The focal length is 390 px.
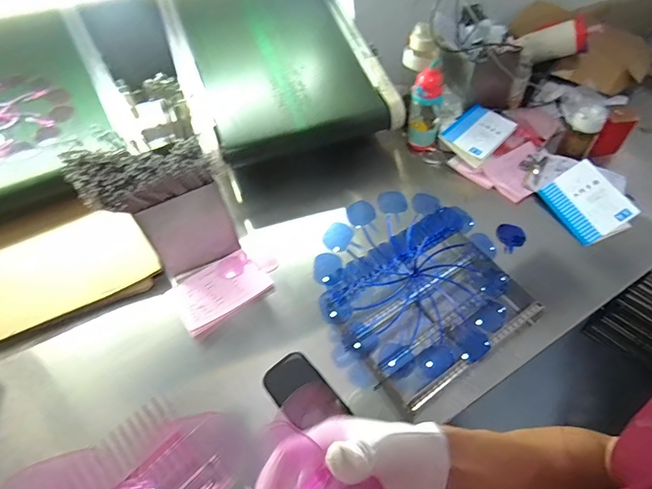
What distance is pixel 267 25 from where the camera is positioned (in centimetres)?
105.3

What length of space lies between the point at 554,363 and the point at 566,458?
1.368 meters

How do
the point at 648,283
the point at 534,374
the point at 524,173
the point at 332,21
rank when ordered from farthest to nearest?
the point at 534,374
the point at 648,283
the point at 332,21
the point at 524,173

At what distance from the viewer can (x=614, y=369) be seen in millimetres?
1426

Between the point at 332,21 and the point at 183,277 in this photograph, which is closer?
the point at 183,277

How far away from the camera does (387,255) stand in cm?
69.9

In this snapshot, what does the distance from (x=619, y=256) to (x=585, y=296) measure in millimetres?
227

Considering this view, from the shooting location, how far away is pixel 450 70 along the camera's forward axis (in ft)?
3.307

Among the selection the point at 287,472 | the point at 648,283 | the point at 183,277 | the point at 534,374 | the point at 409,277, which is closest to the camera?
the point at 287,472

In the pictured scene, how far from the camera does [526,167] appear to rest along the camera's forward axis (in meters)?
0.949

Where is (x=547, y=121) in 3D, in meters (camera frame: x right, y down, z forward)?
(0.615, -0.341, 1.039)

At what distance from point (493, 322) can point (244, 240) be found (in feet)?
1.764

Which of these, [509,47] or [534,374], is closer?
[509,47]

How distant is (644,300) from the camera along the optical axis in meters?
1.287

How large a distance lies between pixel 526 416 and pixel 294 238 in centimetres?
130.1

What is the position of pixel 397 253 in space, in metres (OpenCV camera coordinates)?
(0.133, 0.016, 0.704)

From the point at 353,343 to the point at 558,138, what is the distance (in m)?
0.840

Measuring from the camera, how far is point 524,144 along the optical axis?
3.181 ft

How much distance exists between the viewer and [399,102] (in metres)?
0.937

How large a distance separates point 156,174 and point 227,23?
63.8 centimetres

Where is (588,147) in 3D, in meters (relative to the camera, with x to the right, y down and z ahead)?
(0.732, -0.270, 1.030)

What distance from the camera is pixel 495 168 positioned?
3.016 feet

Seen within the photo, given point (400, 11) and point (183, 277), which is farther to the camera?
point (400, 11)
